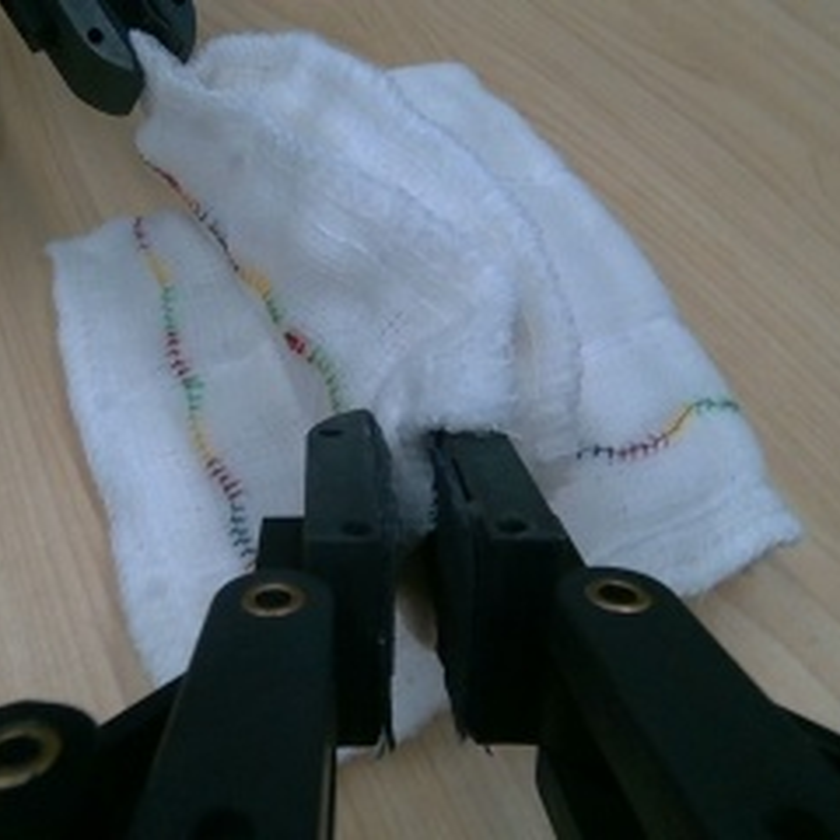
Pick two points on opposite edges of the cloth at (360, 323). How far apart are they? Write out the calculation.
True size ~ 13.7 cm
Endpoints: (69, 372), (652, 275)
Apparent size = sqrt((652 - 69)**2 + (372 - 275)**2) = 591 px
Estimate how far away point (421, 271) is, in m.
0.12
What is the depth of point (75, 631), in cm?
15.4
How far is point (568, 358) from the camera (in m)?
0.11
